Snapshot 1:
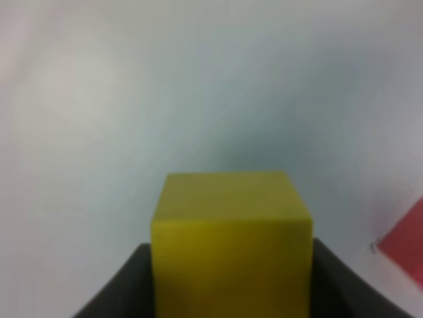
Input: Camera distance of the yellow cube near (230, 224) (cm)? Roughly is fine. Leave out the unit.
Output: 10
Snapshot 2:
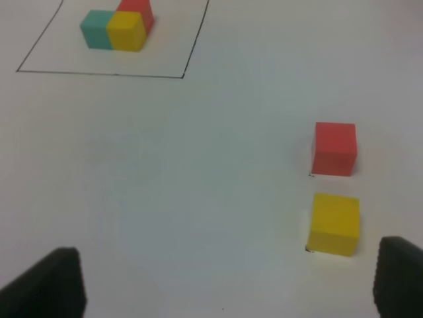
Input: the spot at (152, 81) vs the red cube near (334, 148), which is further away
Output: spot at (152, 81)
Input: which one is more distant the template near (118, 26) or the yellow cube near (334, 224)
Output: template
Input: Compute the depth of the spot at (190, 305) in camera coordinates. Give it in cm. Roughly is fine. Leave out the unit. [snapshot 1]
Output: 11
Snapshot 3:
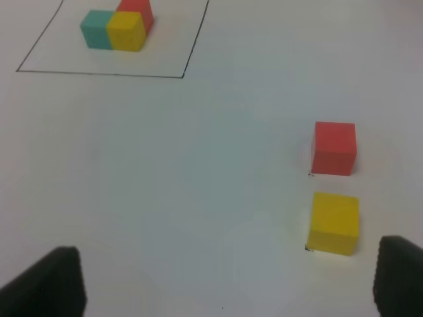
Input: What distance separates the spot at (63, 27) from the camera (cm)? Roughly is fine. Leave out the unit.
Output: 66
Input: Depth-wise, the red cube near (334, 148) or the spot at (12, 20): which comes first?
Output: red cube near (334, 148)
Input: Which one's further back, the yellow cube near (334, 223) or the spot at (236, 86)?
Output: spot at (236, 86)
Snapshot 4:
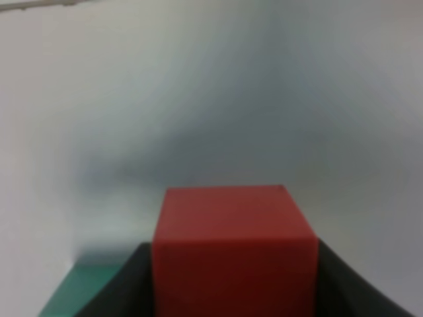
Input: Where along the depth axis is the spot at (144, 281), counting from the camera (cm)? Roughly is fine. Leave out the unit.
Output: 11
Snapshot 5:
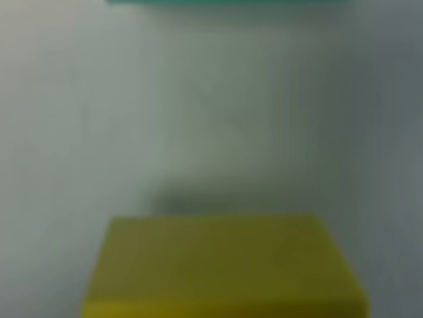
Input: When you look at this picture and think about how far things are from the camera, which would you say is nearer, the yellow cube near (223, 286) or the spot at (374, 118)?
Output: yellow cube near (223, 286)
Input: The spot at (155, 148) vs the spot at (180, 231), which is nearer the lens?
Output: spot at (180, 231)
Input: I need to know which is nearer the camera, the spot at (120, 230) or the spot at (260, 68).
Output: spot at (120, 230)
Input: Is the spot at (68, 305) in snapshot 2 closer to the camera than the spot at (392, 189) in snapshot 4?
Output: yes
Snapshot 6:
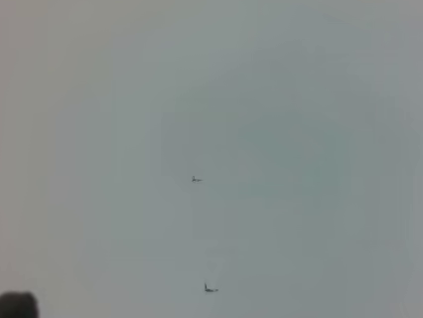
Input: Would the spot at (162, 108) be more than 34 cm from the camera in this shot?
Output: yes
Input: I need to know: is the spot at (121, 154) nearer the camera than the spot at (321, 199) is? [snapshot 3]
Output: no
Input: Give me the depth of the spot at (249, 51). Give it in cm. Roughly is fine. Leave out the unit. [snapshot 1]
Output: 22
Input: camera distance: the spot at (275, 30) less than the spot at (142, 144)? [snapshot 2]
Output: no
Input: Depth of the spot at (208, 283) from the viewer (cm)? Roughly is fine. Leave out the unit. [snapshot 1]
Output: 11
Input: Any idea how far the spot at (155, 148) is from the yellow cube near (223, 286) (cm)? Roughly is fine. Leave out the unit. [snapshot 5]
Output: 6
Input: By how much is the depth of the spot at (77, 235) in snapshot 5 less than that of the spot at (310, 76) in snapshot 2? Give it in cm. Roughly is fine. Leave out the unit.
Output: 37
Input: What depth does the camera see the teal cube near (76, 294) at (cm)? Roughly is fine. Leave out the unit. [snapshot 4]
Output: 16
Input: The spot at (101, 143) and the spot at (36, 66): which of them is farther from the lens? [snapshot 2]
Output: spot at (36, 66)
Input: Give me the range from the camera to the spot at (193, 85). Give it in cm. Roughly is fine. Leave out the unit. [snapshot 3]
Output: 54
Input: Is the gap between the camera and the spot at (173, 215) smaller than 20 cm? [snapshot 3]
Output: no
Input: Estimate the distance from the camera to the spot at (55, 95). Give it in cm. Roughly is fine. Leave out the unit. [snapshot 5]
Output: 15
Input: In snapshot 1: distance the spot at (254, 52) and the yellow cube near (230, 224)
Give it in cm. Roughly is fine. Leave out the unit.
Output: 14
